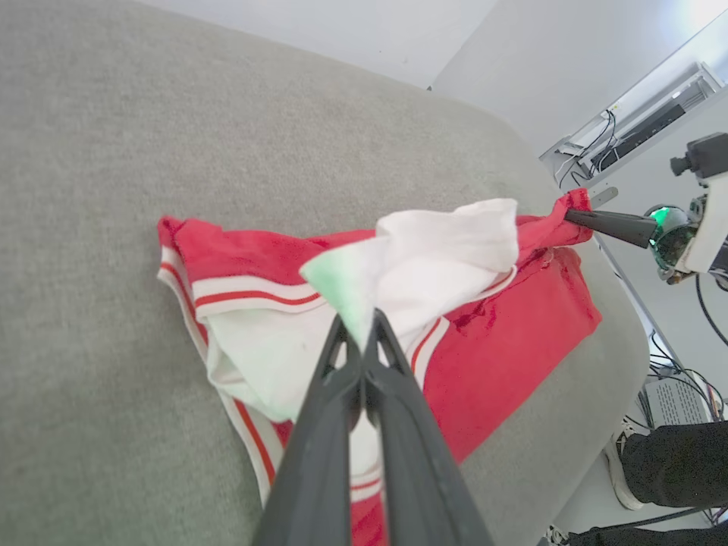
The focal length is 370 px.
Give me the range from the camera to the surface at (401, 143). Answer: approx. 0.366 metres
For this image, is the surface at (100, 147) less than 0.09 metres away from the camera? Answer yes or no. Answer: no
